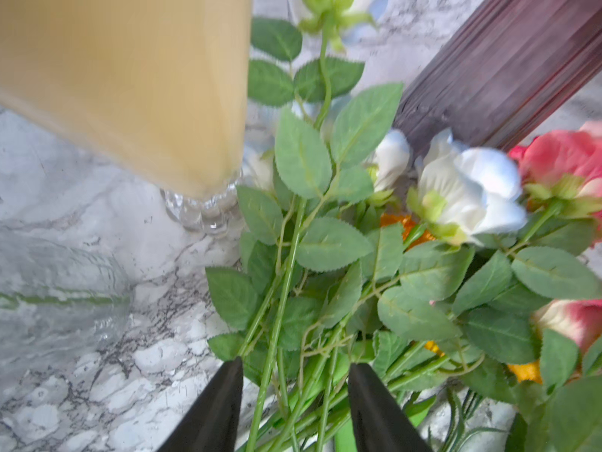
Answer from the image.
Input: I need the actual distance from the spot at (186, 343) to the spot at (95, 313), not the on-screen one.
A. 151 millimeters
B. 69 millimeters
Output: B
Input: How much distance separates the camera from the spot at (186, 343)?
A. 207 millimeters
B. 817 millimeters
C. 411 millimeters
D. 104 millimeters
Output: A
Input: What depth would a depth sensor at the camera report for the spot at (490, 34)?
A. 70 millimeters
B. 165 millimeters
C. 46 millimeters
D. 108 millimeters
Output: B
